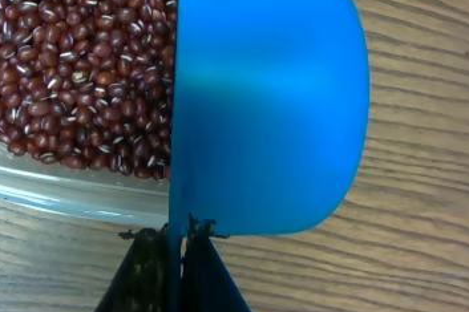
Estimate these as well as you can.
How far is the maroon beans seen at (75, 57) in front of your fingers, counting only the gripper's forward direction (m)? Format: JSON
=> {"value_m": 0.089}
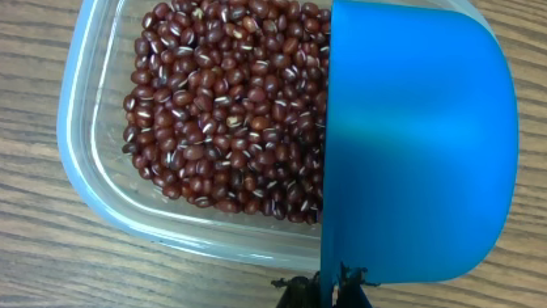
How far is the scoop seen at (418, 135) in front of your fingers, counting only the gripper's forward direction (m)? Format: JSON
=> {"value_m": 0.031}
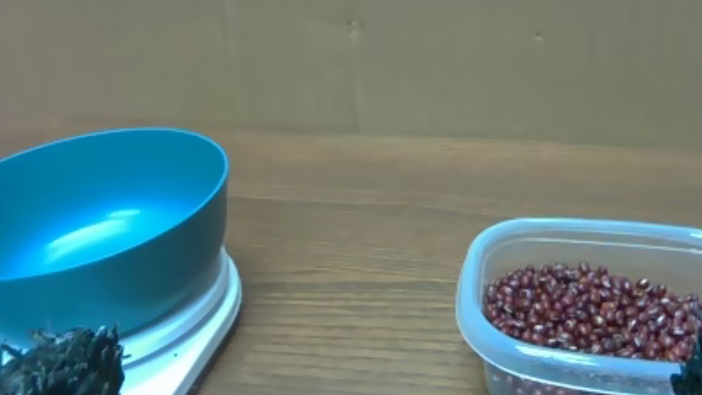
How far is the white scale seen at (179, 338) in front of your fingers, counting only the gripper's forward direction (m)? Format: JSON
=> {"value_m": 0.179}
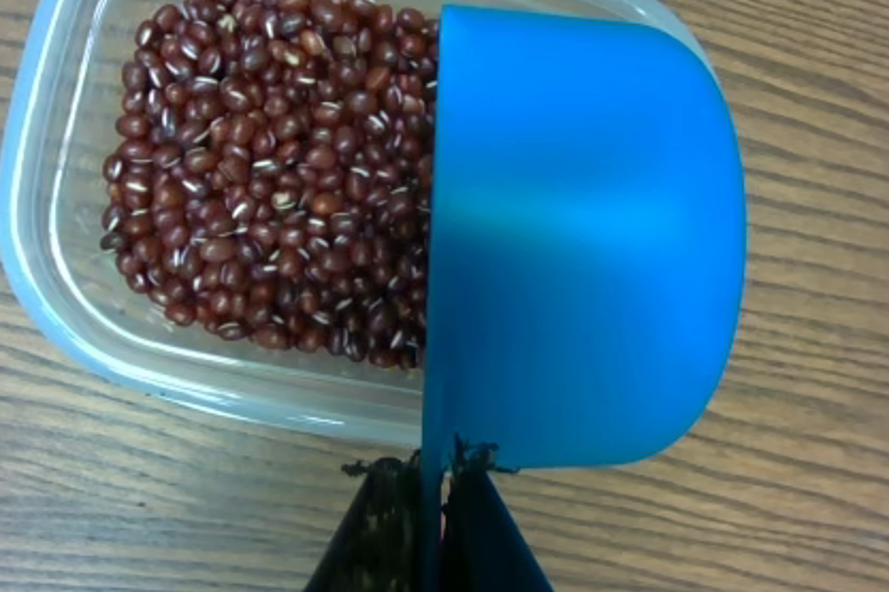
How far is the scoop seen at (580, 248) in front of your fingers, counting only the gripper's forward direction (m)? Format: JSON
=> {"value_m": 0.035}
